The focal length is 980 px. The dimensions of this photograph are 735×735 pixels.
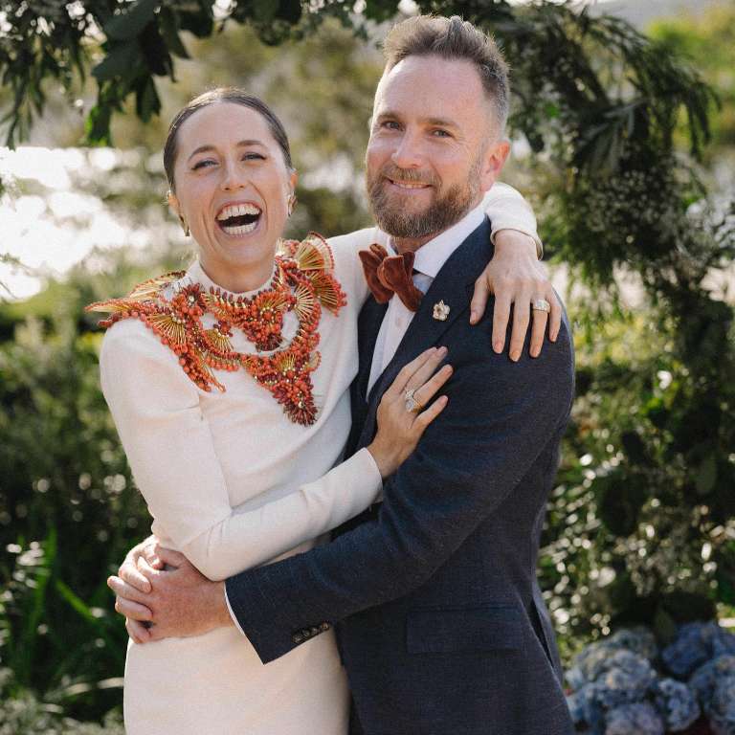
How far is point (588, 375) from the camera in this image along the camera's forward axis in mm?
3125

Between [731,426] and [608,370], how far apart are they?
43 centimetres

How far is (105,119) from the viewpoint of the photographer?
2.65 meters

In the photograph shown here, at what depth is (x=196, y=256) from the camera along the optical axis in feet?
6.98

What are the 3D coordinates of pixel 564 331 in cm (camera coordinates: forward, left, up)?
(187, -38, 7)

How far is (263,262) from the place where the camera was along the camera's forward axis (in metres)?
2.02

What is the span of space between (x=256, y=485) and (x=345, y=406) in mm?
277

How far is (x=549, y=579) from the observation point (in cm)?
351

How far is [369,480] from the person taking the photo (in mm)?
1851

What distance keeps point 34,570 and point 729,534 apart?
90.0 inches

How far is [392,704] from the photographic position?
1878 mm

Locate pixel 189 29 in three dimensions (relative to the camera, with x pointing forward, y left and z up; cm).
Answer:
(262, 47, 90)

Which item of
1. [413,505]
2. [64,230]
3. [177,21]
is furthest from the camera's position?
[64,230]

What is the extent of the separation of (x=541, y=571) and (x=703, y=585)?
0.77 metres

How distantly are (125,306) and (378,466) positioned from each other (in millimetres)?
565

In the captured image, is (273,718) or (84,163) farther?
(84,163)

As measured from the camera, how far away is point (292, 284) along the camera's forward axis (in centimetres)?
211

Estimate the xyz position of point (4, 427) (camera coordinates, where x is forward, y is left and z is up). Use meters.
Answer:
(4.31, 1.60, -0.26)

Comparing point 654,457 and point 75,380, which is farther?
point 75,380

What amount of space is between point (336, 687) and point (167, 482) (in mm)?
575

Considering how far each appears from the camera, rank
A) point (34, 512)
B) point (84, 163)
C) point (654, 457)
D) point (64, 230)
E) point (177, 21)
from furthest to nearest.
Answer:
point (84, 163) > point (64, 230) > point (34, 512) > point (654, 457) > point (177, 21)

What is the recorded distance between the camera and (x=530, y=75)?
268 centimetres

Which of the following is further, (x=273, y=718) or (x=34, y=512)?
(x=34, y=512)
